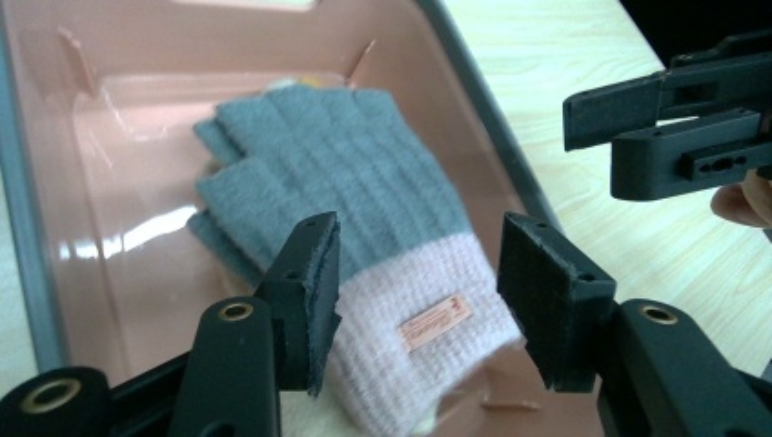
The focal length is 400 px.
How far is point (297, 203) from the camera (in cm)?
15.5
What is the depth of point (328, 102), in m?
0.198
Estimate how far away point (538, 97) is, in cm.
39.4
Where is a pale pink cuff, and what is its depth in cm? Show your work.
Location: (428, 319)
Opposite edges: (379, 262), (445, 393)
Span in the image = sqrt((445 - 379)^2 + (393 - 262)^2) = 147 px
Actual span ≈ 5.3 cm
Depth = focal length * actual span / span in the image = 400 * 5.3 / 147 = 14.4 cm
